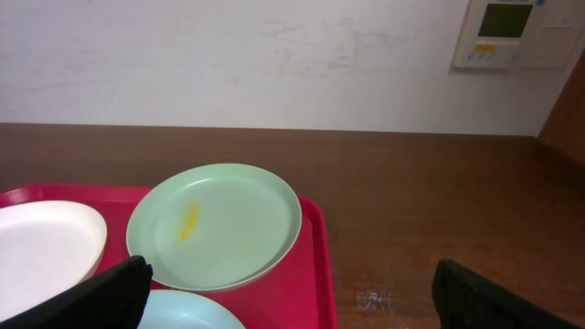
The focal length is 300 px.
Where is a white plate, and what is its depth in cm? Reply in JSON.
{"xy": [53, 231], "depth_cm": 32.9}
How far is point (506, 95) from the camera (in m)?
0.60
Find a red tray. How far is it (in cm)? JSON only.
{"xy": [287, 301], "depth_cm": 27.0}
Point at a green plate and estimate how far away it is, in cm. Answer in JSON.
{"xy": [207, 256], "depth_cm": 30.9}
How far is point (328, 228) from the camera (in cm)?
36.0
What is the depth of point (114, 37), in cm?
53.1
